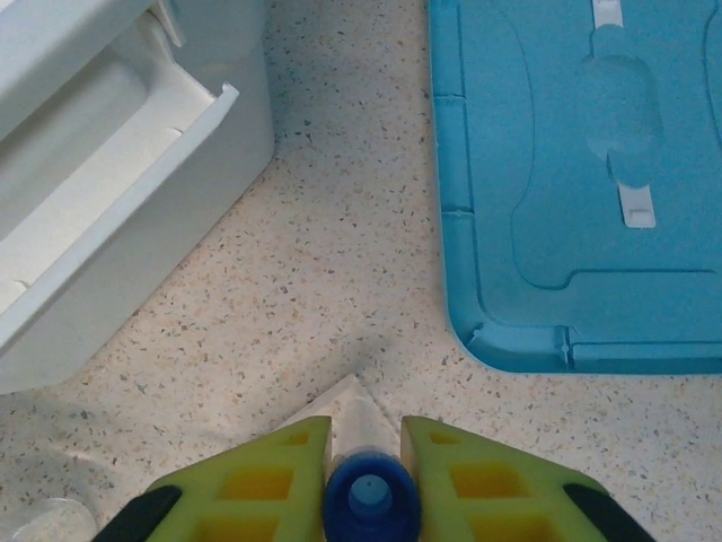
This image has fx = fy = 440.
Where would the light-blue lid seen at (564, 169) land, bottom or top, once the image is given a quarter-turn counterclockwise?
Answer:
Top
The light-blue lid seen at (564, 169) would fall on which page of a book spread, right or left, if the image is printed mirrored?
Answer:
Left
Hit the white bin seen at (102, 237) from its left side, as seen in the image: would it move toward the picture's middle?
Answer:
Yes
